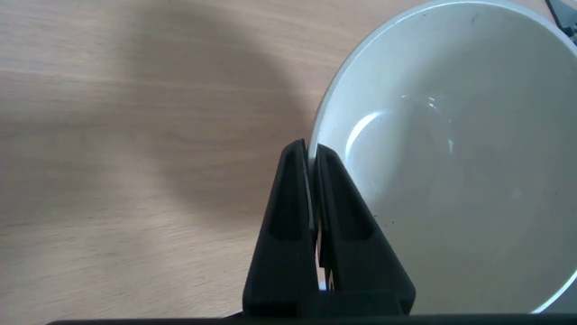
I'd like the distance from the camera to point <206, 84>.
~22.0 cm
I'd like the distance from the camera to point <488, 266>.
~14.6 cm
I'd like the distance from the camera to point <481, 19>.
~11.9 cm
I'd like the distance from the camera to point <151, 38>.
~20.8 cm
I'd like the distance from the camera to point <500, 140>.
~15.1 cm
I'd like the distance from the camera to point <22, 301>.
~13.3 cm
